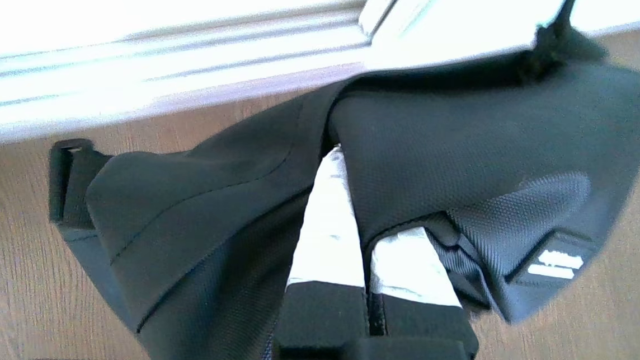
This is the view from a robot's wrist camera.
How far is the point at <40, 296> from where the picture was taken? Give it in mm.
560 mm
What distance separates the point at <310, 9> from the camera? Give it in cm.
56.5 cm
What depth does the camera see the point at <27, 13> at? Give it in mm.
489 mm
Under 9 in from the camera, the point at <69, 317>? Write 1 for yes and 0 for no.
0
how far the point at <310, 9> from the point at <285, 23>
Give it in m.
0.049 m
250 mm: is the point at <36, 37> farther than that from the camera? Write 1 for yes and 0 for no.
1
